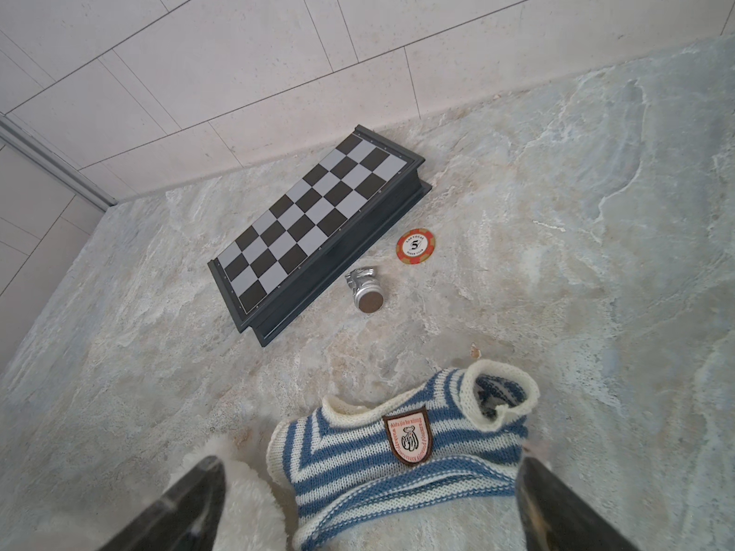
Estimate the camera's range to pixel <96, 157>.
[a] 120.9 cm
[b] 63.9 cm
[b] 63.9 cm
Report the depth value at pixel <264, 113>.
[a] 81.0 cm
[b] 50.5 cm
[b] 50.5 cm
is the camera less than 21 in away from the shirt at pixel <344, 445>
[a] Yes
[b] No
[a] Yes
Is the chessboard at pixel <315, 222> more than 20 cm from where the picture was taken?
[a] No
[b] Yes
[b] Yes
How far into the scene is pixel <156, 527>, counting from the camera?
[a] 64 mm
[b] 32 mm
[a] 64 mm
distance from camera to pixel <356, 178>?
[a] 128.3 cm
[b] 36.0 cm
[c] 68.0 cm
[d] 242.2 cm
[b] 36.0 cm
